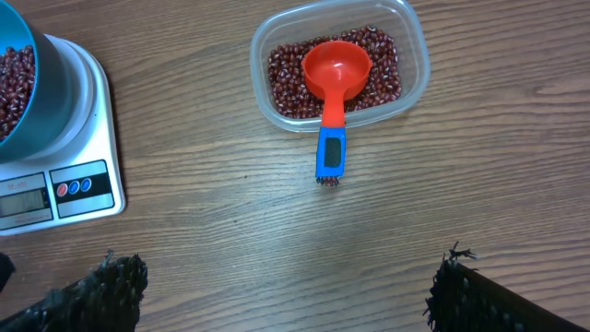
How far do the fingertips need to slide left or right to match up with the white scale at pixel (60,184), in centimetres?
26.3 centimetres to the left, approximately.
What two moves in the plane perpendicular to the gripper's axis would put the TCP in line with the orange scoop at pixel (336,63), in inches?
Shift 1.8 inches to the right and 1.5 inches up.
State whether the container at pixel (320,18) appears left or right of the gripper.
Should be right.
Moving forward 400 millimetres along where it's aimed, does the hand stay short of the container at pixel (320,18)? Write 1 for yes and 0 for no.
0
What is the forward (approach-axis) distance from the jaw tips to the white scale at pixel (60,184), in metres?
0.220 metres more.
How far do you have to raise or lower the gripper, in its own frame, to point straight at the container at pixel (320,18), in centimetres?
In the gripper's frame, the vertical correction needed to align with the container at pixel (320,18) is 8.0 centimetres up.
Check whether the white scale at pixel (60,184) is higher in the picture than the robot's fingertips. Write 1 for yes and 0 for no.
1.
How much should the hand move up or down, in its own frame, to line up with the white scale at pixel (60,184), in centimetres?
The TCP, moving up or down in gripper coordinates to center on the white scale at pixel (60,184), needs to go 8.8 centimetres down.
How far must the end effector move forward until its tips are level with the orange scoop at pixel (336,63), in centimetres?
26.1 centimetres.
